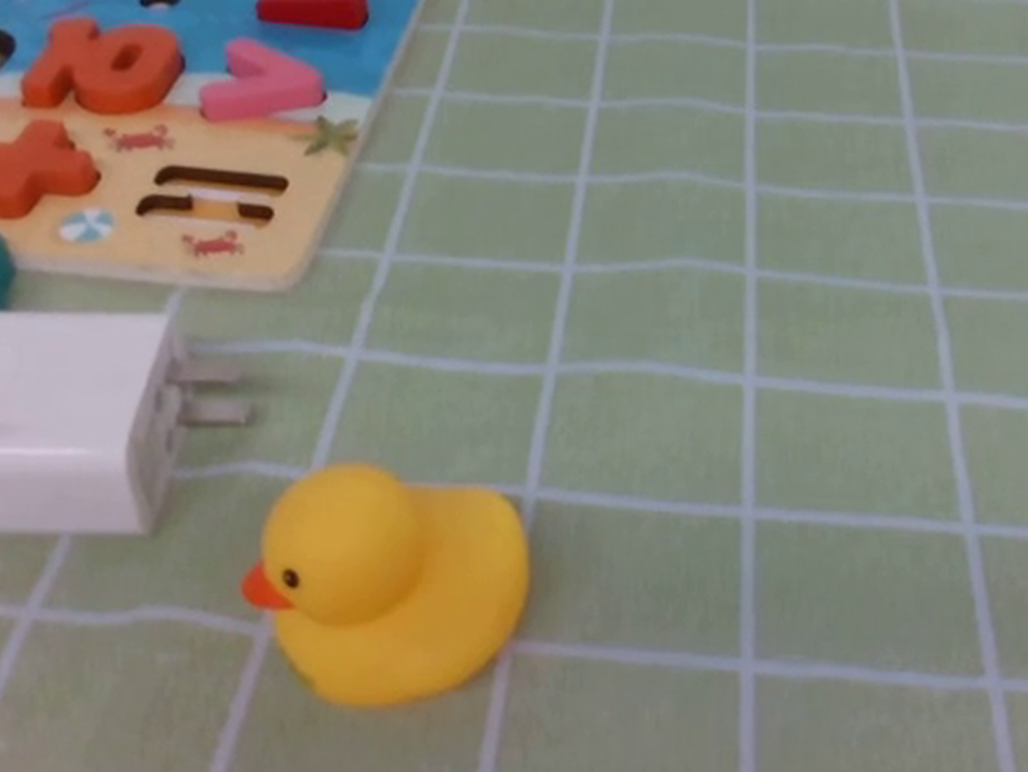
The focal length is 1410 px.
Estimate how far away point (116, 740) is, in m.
0.275
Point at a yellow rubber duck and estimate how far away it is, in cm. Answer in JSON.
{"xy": [383, 585], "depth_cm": 26.5}
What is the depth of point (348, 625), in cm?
26.7
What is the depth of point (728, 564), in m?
0.314
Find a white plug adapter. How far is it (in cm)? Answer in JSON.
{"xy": [29, 421], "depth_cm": 30.0}
